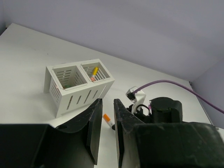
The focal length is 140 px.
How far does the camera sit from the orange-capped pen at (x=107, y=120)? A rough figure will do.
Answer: about 20 in
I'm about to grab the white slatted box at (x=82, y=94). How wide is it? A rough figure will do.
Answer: about 8 in
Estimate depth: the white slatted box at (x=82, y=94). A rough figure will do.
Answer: about 16 in
